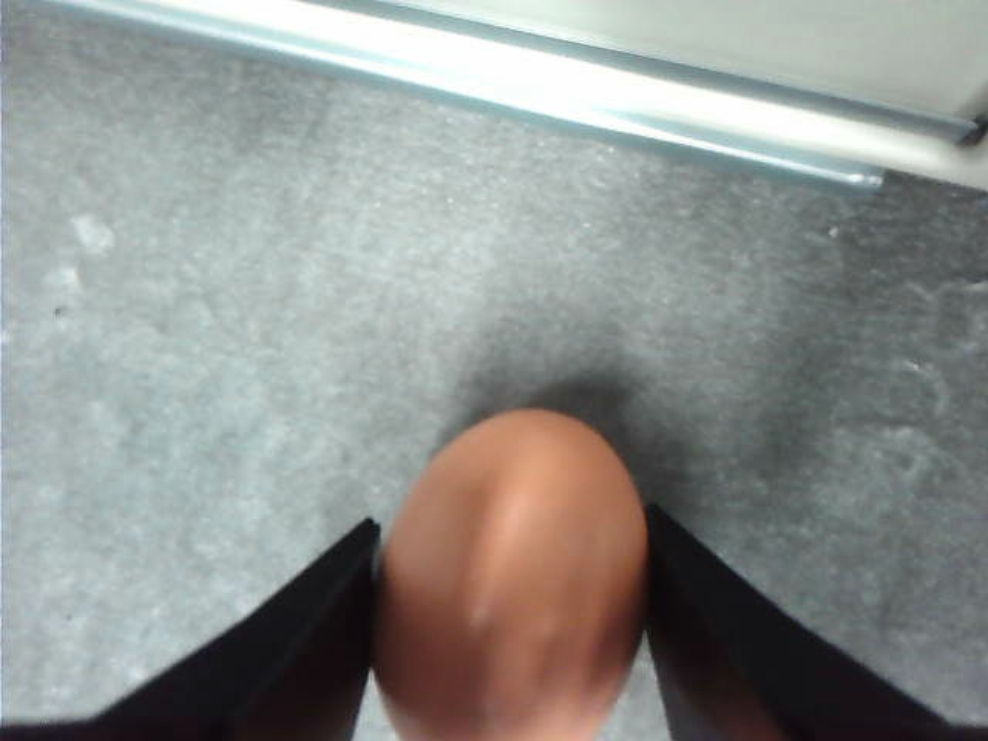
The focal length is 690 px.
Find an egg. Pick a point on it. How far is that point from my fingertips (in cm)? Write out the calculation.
Where the fingertips would meet: at (511, 535), depth: about 12.3 cm
Egg: at (513, 579), depth: about 8.9 cm
Forward = object depth - fingertip depth = 8.9 - 12.3 = -3.4 cm
Right of the fingertips: about 0.0 cm
Down from the fingertips: about -0.3 cm
Total distance = sqrt(forward^2 + right^2 + down^2) = sqrt((-3.4)^2 + 0.0^2 + (-0.3)^2) = 3.4 cm
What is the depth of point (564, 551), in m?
0.092
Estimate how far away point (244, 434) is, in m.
0.146
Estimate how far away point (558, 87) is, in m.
0.115
